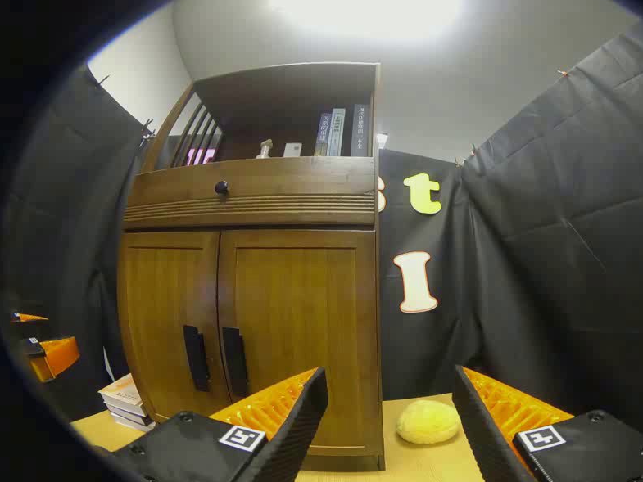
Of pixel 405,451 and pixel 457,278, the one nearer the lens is pixel 405,451.
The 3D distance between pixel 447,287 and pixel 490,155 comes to 32 inches.
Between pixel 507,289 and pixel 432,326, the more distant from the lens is pixel 432,326.
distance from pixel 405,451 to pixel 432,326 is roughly 31 inches
